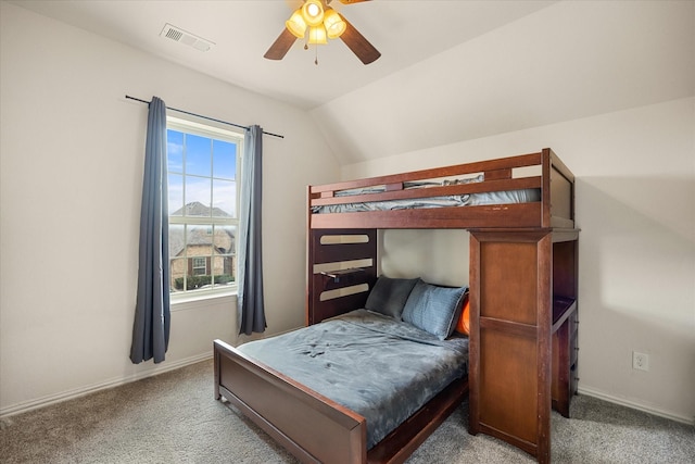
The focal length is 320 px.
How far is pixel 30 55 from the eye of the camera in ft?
7.03

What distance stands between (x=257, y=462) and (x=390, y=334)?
1254 millimetres

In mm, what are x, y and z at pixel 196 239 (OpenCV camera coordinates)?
(-1464, 73, 3053)

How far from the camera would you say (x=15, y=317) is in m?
2.08

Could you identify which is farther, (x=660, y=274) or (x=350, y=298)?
(x=350, y=298)

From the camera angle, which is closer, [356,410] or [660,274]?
[356,410]

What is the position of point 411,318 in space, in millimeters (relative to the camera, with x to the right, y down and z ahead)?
(558, 762, 2771)

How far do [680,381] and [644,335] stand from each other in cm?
32

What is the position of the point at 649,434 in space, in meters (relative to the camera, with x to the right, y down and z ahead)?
(1.83, 1.22, 1.91)

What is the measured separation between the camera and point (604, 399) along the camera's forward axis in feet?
7.57

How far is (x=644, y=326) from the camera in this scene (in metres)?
2.18

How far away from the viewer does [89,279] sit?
7.74ft

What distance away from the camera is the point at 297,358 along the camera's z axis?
2.04 meters

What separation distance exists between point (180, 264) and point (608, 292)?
3543 millimetres

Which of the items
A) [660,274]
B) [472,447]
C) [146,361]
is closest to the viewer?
[472,447]

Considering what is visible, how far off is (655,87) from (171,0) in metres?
3.21

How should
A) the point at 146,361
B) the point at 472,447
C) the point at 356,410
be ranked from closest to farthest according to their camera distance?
the point at 356,410 → the point at 472,447 → the point at 146,361

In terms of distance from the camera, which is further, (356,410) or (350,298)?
(350,298)

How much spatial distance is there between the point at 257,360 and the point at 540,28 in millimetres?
2844

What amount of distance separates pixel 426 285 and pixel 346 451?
1.81 meters

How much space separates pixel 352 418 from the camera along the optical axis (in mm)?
1340

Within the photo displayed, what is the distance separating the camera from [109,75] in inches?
96.2

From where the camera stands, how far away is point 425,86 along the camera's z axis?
285 centimetres
